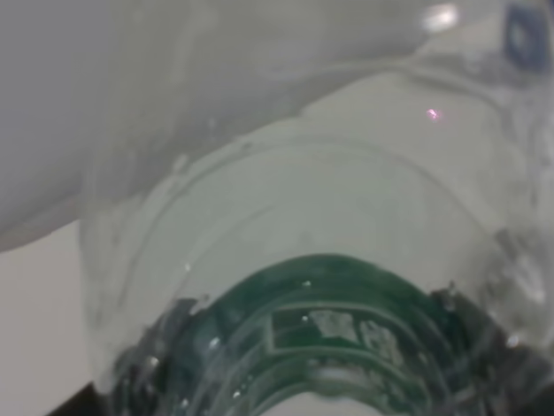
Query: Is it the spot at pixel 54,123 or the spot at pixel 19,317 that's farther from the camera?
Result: the spot at pixel 54,123
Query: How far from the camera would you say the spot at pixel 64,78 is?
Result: about 27.9 centimetres
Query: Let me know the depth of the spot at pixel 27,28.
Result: about 26.1 centimetres
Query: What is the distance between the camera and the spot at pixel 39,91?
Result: about 27.5 centimetres
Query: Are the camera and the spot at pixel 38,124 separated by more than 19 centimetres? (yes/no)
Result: yes
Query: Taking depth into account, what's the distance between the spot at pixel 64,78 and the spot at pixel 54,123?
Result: about 2.4 centimetres
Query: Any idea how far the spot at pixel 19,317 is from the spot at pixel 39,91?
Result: about 12.7 centimetres
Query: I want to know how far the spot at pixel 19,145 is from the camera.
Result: about 28.1 centimetres
